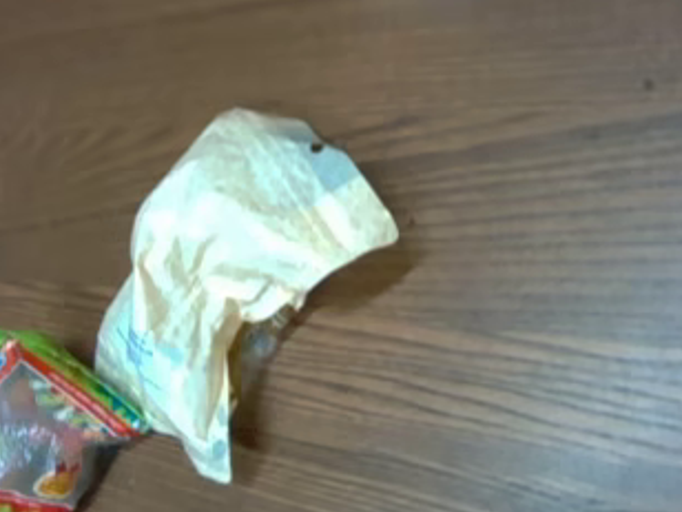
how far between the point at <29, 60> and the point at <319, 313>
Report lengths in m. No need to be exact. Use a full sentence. The distance of the point at <29, 60> from the point at <319, 313> is about 0.37 m.
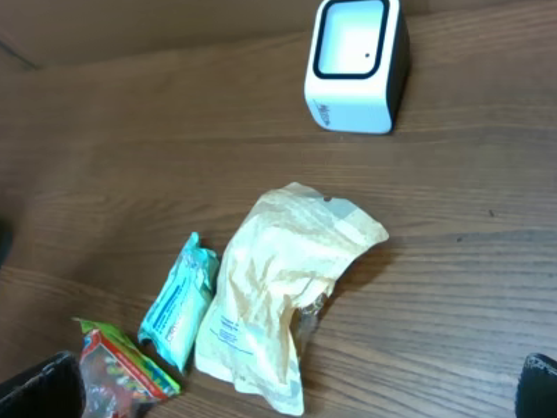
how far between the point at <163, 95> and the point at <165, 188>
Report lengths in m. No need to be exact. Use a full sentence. The distance of the point at <163, 95> from the point at <165, 188> is about 0.17 m.
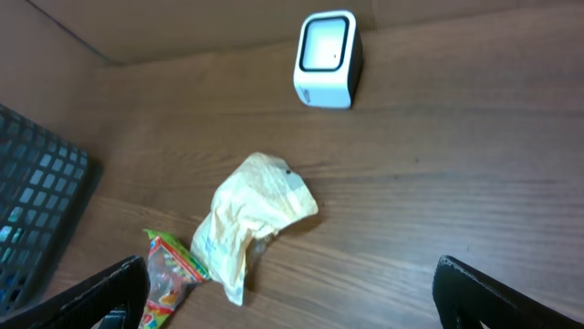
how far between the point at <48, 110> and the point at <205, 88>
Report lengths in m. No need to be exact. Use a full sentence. The distance of the point at <48, 110> from the point at <205, 88> is about 0.61 m.
